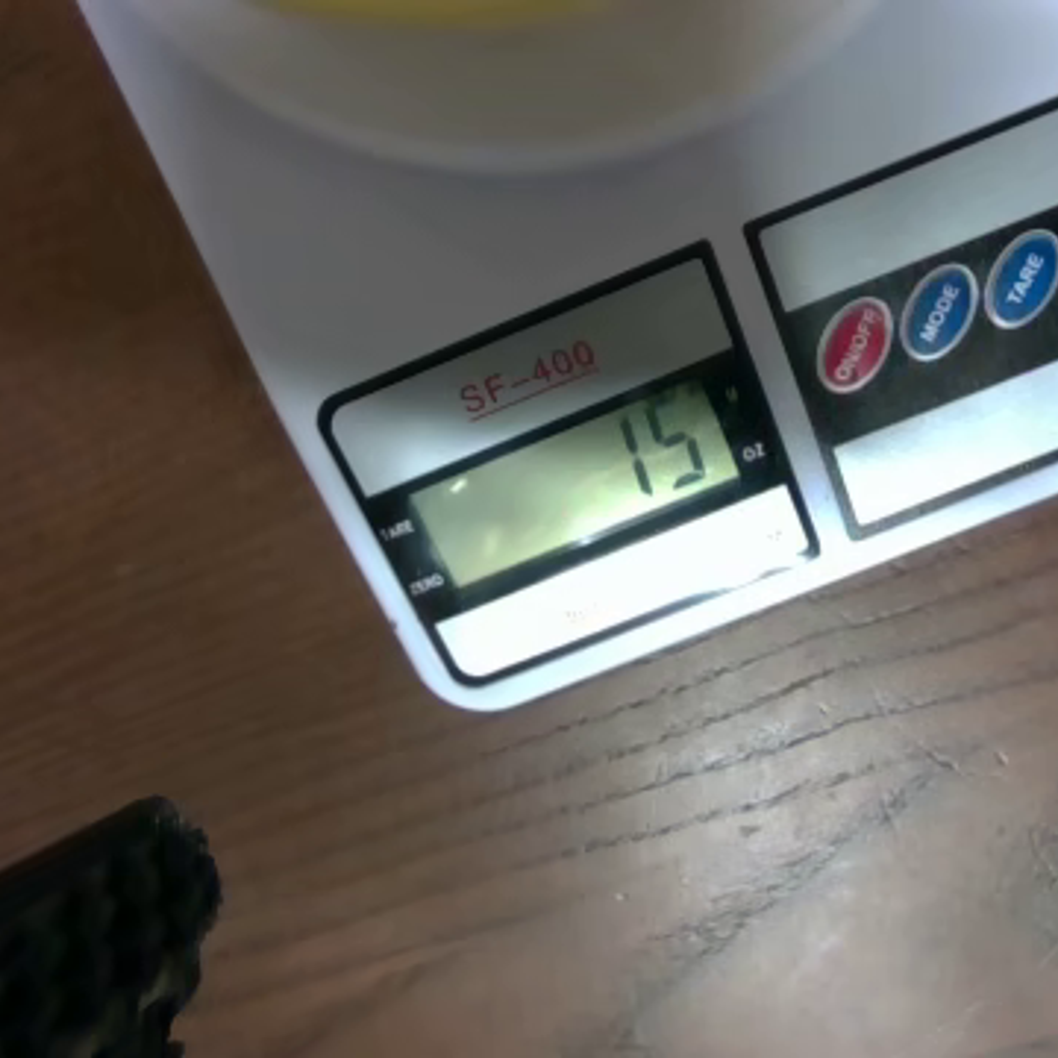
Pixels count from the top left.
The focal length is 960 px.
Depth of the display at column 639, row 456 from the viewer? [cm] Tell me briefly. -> It's roughly 15.7 centimeters from the lens.
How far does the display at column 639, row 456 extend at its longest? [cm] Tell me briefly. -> Estimated 5.1 centimeters.
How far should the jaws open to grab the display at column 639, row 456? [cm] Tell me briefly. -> 1.8 centimeters or so.
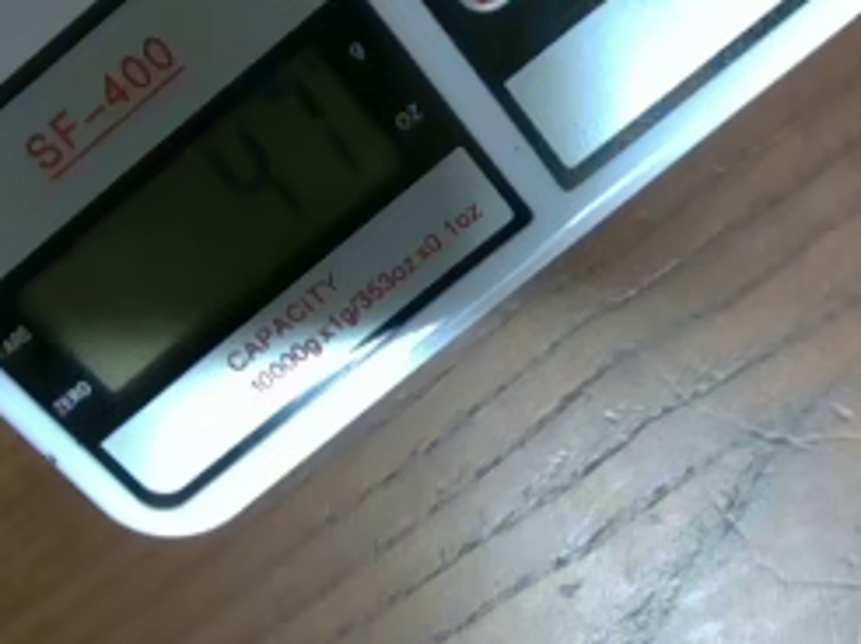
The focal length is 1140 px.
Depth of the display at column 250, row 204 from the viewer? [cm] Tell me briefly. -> It's roughly 14.9 centimeters from the lens.
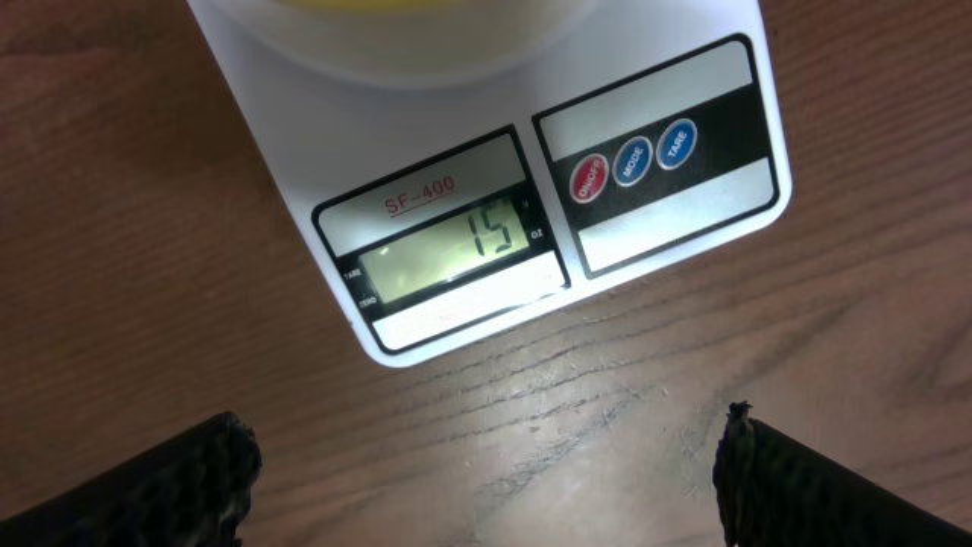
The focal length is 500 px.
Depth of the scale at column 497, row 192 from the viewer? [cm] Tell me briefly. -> It's roughly 15.2 centimeters from the lens.
